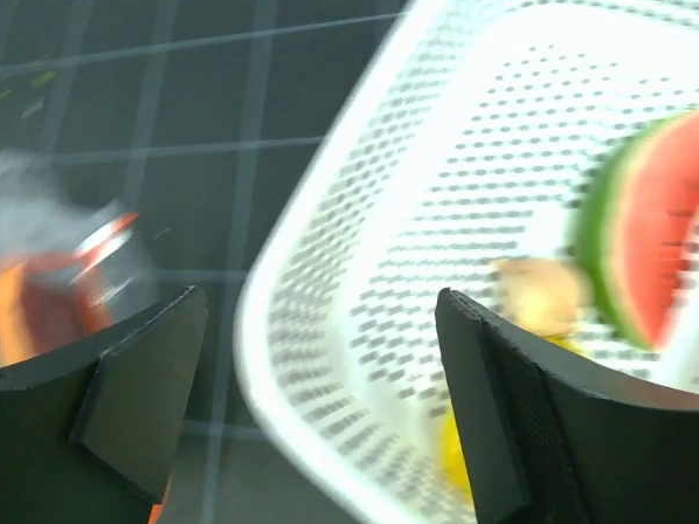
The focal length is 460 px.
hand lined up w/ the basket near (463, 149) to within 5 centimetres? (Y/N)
N.

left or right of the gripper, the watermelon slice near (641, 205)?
Right.

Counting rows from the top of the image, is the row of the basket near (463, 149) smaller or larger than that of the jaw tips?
Smaller.

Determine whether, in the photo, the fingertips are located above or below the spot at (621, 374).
Above.

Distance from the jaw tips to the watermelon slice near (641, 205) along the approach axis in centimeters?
Approximately 8.9 centimetres.

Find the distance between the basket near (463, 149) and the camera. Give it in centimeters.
Approximately 31.6 centimetres.

